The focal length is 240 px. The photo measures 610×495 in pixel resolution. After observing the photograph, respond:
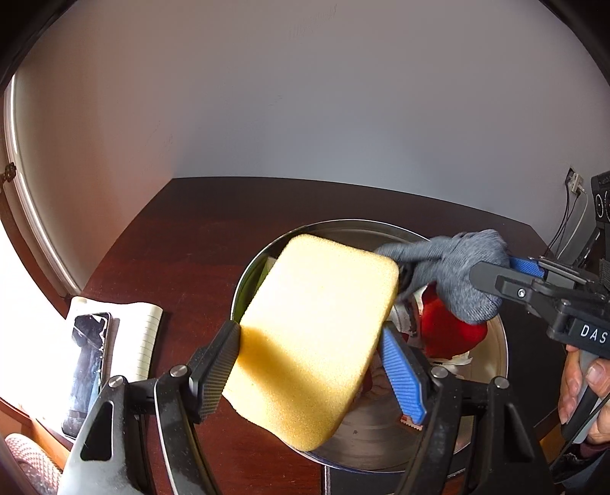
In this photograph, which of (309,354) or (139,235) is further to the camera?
(139,235)

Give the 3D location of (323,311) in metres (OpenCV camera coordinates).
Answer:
(0.007, 0.022, 0.103)

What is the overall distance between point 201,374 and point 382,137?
0.486m

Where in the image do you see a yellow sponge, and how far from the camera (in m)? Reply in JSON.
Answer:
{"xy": [316, 324], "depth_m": 0.100}

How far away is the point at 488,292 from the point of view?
113 millimetres

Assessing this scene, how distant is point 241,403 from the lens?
0.310 feet

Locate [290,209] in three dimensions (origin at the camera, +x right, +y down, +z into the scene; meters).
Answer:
(-0.027, -0.086, 0.381)

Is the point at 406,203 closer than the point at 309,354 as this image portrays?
No

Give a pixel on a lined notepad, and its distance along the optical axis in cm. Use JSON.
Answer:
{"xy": [140, 335], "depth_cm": 18.4}

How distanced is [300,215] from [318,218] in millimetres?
30

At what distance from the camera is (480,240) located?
129 millimetres

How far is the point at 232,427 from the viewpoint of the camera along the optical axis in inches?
5.72

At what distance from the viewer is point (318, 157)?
442 mm

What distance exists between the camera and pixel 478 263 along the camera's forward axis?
4.78 inches

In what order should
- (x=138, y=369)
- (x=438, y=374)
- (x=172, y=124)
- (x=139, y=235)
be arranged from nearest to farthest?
(x=438, y=374) < (x=138, y=369) < (x=139, y=235) < (x=172, y=124)

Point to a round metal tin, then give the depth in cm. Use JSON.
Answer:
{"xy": [343, 222], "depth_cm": 25.5}

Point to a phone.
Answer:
(89, 362)

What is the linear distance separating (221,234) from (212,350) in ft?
0.869

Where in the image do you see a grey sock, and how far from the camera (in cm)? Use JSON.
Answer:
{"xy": [457, 267], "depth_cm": 13.5}

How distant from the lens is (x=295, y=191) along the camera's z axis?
0.434 m

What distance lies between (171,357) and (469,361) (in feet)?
0.979

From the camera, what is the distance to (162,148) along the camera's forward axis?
39.5cm
